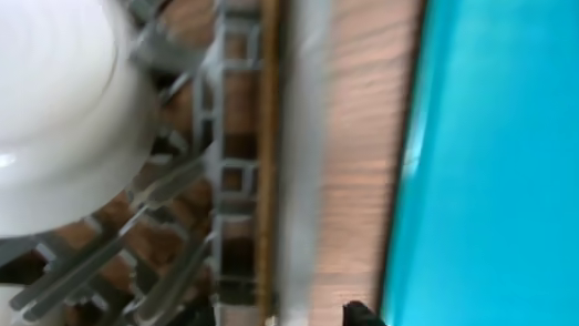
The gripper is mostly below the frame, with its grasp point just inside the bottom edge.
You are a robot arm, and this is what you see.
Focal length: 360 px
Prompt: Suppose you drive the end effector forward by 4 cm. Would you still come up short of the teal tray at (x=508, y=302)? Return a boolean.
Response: true

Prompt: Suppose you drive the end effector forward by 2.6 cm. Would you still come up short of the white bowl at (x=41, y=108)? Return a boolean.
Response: true

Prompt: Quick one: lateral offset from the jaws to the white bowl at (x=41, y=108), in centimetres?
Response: left: 7.8 cm

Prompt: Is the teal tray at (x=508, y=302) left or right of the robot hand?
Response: right

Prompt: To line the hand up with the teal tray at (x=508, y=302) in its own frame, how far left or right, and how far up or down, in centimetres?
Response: right: 15.2 cm / down: 9.9 cm

